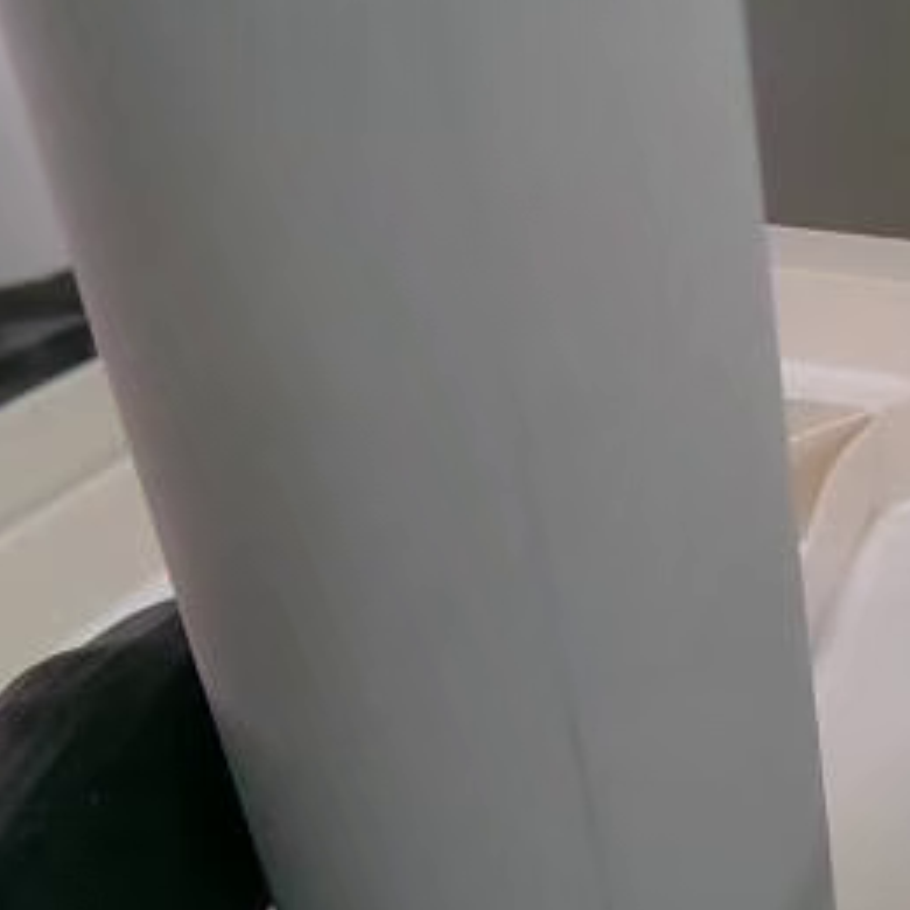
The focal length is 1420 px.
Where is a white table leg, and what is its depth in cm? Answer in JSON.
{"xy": [477, 456], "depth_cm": 6.5}
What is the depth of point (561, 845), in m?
0.072
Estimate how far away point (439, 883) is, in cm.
7.4
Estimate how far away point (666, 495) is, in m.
0.068
